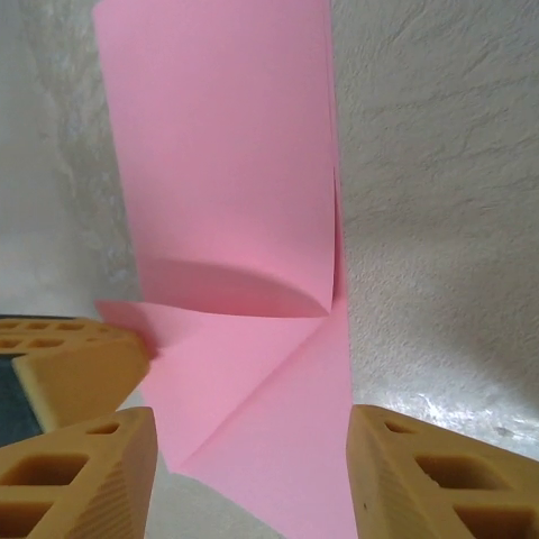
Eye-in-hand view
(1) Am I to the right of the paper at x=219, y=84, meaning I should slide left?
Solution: Yes
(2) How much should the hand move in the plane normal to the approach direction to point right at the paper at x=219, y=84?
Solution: 1.1 cm to the left / 6.2 cm up
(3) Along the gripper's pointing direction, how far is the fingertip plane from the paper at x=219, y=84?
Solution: 7.2 cm
